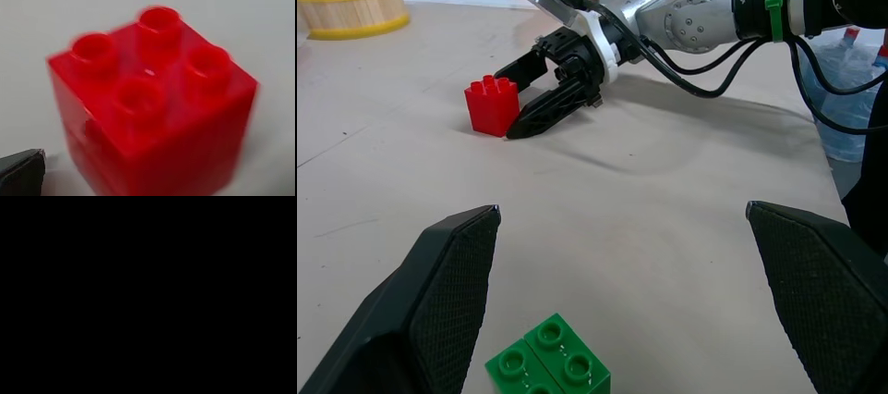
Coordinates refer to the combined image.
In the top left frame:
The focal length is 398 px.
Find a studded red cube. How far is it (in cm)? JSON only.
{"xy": [150, 130], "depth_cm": 7.1}
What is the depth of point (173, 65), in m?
0.083
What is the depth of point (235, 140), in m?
0.085
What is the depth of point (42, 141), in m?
0.102
